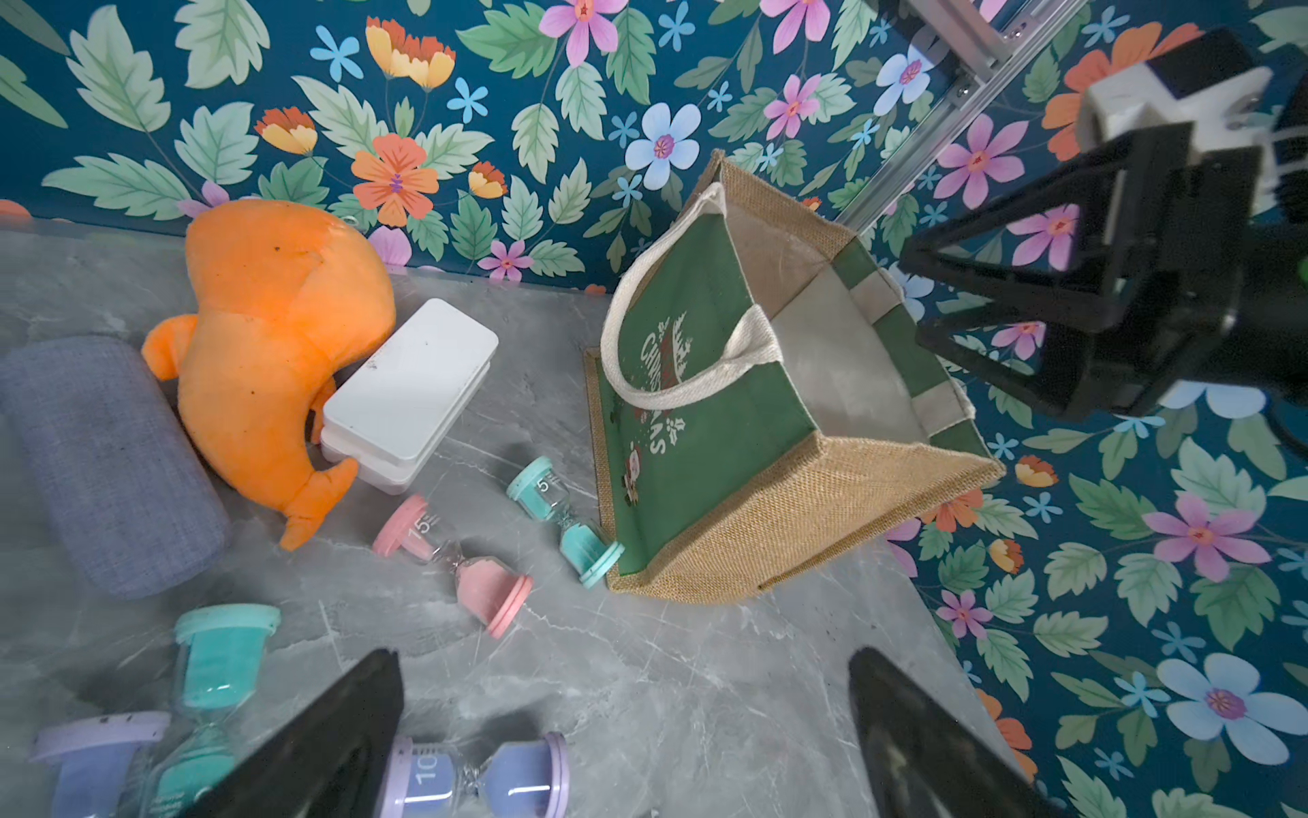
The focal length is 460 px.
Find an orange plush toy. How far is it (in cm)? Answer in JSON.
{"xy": [288, 274], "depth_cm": 29.3}
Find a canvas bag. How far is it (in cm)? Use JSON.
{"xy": [783, 430], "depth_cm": 25.1}
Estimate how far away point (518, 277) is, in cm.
54.2
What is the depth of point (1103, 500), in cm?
50.4
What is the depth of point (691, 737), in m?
0.356
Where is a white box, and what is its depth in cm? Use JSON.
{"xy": [388, 416], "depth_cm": 31.5}
